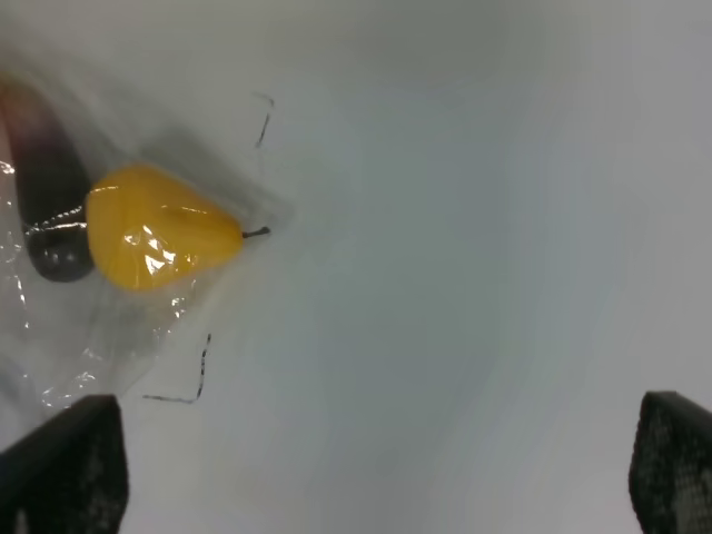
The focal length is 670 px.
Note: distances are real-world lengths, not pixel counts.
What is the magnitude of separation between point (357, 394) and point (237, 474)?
8.8cm

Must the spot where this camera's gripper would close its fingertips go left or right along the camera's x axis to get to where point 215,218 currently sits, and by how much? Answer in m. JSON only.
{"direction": "left", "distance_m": 0.092}

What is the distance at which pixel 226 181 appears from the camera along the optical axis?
0.459m

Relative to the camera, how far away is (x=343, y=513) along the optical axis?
396mm

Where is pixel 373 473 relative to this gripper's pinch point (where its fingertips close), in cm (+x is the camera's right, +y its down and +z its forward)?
(0.7, 8.9, 28.0)

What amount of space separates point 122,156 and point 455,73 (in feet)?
0.786

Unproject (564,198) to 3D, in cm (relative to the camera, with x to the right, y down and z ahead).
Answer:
(13.8, -4.8, 44.1)

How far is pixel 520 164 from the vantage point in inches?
17.75

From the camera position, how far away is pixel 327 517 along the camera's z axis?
39.6cm

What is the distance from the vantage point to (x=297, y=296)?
1.448 ft

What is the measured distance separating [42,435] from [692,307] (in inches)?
15.87

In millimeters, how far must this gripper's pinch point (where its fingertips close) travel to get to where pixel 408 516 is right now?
292

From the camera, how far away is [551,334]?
414 mm

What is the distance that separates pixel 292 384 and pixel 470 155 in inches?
7.62

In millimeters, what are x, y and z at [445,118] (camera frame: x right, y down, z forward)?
(63, -106, 465)

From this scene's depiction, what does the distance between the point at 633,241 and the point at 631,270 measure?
0.065 ft

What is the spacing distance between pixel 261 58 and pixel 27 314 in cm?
24.2

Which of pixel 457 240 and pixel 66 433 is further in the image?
pixel 457 240

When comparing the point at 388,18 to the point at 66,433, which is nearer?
the point at 66,433

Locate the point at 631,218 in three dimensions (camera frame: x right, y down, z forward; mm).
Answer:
(178, -34, 434)

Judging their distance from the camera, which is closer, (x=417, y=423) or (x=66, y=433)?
(x=66, y=433)

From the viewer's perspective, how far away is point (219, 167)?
46.3 cm

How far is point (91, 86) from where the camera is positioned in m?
0.487

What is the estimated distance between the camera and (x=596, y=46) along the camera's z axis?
1.559 feet

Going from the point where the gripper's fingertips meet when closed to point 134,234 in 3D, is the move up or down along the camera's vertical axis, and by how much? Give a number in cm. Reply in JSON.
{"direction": "up", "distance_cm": 5.3}
